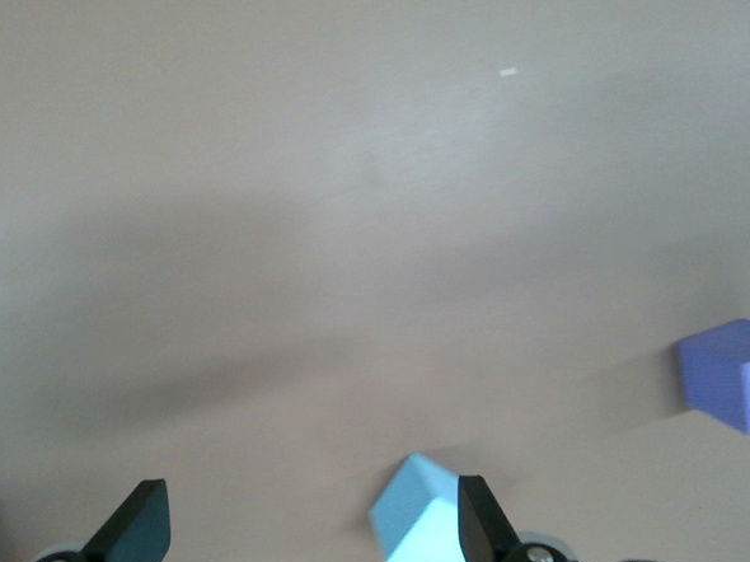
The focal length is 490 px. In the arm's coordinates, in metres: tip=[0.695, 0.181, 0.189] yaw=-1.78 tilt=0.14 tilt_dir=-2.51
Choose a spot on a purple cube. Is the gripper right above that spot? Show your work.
Purple cube: at (715, 356)
Where the gripper would land: (300, 336)
Gap right in the picture ≈ 0.308 m
Gap up in the picture ≈ -0.024 m
Picture right, in the arm's axes = (cos(yaw), sin(yaw)) = (cos(-1.78), sin(-1.78)) = (-0.208, -0.978)
Picture up, in the arm's axes = (-sin(yaw), cos(yaw)) = (0.978, -0.208)
Move = gap right × picture right + gap up × picture up = 0.308 × (-0.208, -0.978) + (-0.024) × (0.978, -0.208) = (-0.088, -0.296) m
Target = tip + move = (0.695, 0.181) + (-0.088, -0.296) = (0.607, -0.115) m
Distance to move = √((-0.088)² + (-0.296)²) = 0.309 m
Lined up (within 0.02 m)? 0.309 ≥ 0.02, so no
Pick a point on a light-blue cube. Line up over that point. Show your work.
Light-blue cube: at (415, 515)
Where the gripper would land: (300, 336)
Gap right in the picture ≈ 0.073 m
Gap up in the picture ≈ -0.118 m
Picture right, in the arm's axes = (cos(yaw), sin(yaw)) = (cos(-1.78), sin(-1.78)) = (-0.208, -0.978)
Picture up, in the arm's axes = (-sin(yaw), cos(yaw)) = (0.978, -0.208)
Move = gap right × picture right + gap up × picture up = 0.073 × (-0.208, -0.978) + (-0.118) × (0.978, -0.208) = (-0.131, -0.047) m
Target = tip + move = (0.695, 0.181) + (-0.131, -0.047) = (0.564, 0.134) m
Distance to move = √((-0.131)² + (-0.047)²) = 0.139 m
Lined up to begin with (within 0.02 m)? 0.139 ≥ 0.02, so no
